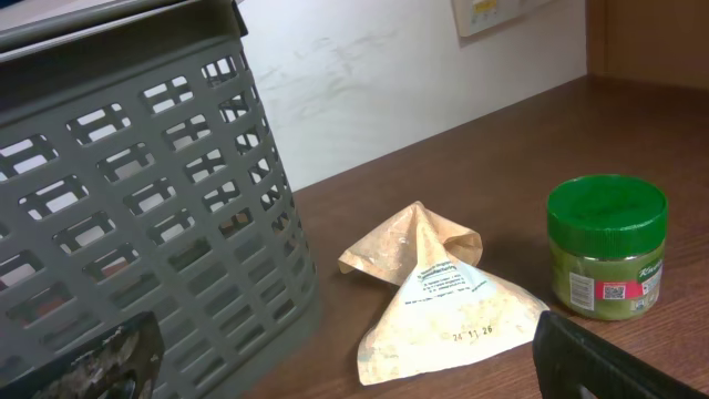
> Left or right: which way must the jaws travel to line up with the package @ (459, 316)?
Right.
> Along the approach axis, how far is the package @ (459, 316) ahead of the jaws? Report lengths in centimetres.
About 12cm.
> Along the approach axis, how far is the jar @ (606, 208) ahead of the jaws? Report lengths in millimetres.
About 137mm.
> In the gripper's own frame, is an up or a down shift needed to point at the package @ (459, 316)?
Down.
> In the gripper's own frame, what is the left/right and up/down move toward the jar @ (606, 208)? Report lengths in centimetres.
Right: 16cm, down: 3cm.
